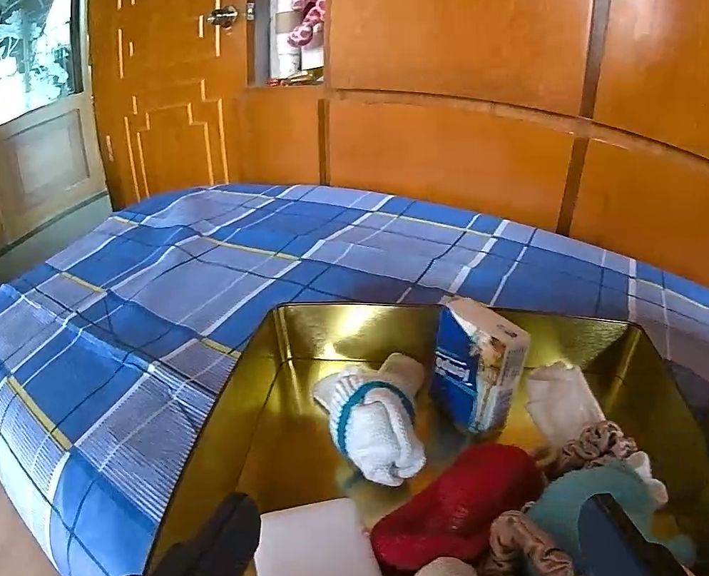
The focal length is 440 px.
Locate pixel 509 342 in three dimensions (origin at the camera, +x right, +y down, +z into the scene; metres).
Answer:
(0.082, 0.028, 0.222)

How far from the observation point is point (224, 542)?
8.2 centimetres

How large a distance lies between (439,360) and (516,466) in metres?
0.087

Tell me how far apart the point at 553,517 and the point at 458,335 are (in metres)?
0.117

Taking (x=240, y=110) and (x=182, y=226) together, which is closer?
(x=182, y=226)

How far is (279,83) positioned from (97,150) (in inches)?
119.50

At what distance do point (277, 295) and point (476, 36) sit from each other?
0.413 meters

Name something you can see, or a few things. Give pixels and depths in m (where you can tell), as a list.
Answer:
- teal plush (600, 489)
- gold tray (308, 332): 0.324 m
- blue tissue pack (479, 375): 0.234 m
- door (37, 125)
- blue band (344, 420)
- red cloth (458, 510): 0.184 m

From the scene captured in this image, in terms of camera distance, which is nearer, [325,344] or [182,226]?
[325,344]

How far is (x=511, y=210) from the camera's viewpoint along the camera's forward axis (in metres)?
0.581

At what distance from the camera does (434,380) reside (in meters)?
0.278

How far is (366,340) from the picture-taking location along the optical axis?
12.68 inches

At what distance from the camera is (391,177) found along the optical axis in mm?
661

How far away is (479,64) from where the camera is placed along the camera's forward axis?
1.676ft

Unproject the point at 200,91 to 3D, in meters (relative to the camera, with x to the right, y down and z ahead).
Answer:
(-0.507, -0.648, 1.258)

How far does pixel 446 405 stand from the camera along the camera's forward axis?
0.272 meters

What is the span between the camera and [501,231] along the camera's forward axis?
1.745ft

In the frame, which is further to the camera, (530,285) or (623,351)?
(530,285)
